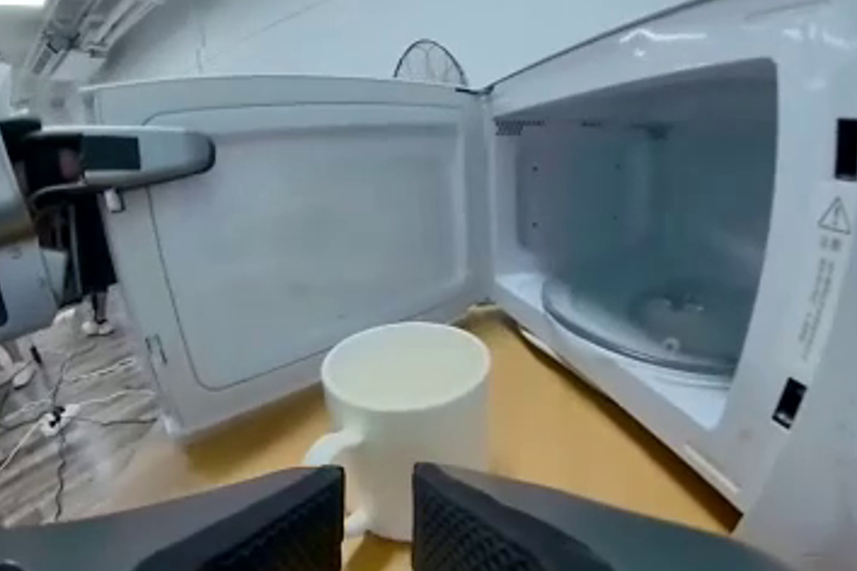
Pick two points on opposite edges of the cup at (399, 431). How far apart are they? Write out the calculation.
Real size ~ 6.9 cm
Endpoints: (333, 428), (488, 435)
Size in the image = sqrt((488 - 333)**2 + (435 - 428)**2) = 155 px
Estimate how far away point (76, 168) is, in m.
0.156
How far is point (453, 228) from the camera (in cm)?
37.5
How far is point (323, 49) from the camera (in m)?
2.186
